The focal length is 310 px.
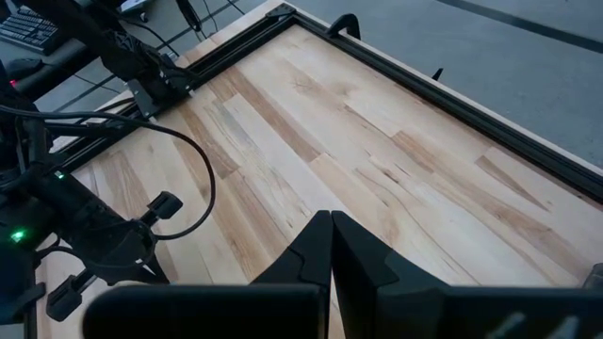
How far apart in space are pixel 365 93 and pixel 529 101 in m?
1.303

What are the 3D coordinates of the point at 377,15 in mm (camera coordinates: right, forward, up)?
(530, 2139, 1090)

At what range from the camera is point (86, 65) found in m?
0.939

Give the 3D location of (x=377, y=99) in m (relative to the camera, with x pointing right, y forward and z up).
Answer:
(0.136, 0.550, 0.128)

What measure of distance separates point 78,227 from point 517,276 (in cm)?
49.5

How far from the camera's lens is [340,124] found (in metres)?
0.542

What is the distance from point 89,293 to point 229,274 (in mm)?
248

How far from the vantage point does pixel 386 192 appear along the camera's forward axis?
1.466 ft

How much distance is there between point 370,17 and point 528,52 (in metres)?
1.006

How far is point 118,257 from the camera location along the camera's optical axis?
12.77 inches

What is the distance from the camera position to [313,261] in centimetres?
6.8

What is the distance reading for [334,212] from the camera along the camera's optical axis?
108mm

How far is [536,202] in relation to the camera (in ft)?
1.253

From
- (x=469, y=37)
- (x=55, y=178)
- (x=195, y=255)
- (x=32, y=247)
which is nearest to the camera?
(x=32, y=247)

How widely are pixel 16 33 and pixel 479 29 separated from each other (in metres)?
2.159

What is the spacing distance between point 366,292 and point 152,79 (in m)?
0.723

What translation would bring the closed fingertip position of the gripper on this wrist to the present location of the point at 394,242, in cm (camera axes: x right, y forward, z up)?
(11.2, 29.5, -7.6)

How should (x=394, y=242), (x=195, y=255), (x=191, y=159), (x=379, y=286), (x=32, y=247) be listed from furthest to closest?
(x=191, y=159)
(x=195, y=255)
(x=394, y=242)
(x=32, y=247)
(x=379, y=286)

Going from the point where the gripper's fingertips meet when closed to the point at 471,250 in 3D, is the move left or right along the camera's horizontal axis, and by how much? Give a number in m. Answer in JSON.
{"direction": "right", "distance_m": 0.197}

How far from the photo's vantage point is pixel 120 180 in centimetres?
61.9

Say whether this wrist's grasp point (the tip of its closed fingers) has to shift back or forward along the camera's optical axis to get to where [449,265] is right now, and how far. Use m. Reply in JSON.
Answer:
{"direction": "forward", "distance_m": 0.262}

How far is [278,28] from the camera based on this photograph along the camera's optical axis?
754 millimetres

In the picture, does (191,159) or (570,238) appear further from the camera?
(191,159)

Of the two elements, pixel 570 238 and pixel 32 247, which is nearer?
pixel 32 247

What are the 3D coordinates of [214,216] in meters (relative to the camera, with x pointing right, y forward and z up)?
(-0.145, 0.507, -0.075)

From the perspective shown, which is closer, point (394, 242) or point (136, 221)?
point (136, 221)

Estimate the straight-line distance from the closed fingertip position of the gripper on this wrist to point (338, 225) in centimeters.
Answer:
1.9
